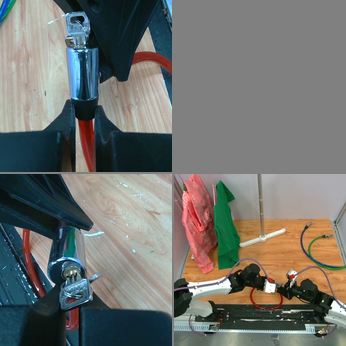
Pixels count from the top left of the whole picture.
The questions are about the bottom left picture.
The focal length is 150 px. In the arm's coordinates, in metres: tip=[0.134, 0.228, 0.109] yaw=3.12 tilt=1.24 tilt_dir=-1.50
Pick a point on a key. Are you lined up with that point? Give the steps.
Key: pixel (75, 293)
Spot straight below the gripper: (74, 279)
Gap right in the picture ≈ 0.018 m
Gap up in the picture ≈ -0.022 m
Picture right, in the arm's axes = (cos(yaw), sin(yaw)) = (cos(3.12), sin(3.12)) = (-1.000, 0.022)
Picture up, in the arm's axes = (-sin(yaw), cos(yaw)) = (-0.022, -1.000)
Move = gap right × picture right + gap up × picture up = 0.018 × (-1.000, 0.022) + (-0.022) × (-0.022, -1.000) = (-0.018, 0.022) m
New position = tip + move = (0.134, 0.228) + (-0.018, 0.022) = (0.116, 0.250) m
Distance to move = √((-0.018)² + 0.022²) = 0.028 m
Lined up (within 0.02 m)? 0.028 ≥ 0.02, so no
